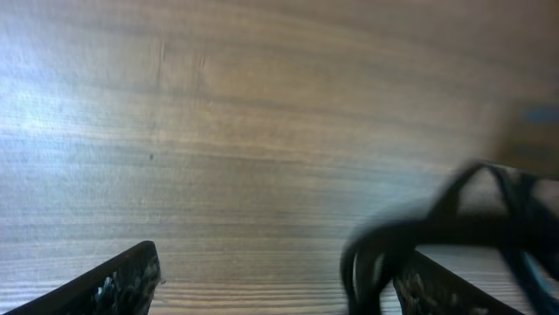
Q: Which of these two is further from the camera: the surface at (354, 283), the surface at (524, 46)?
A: the surface at (524, 46)
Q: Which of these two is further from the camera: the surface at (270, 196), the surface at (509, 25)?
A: the surface at (509, 25)
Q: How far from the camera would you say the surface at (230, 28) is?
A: about 11.1 inches
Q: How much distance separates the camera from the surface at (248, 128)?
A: about 11.1 inches
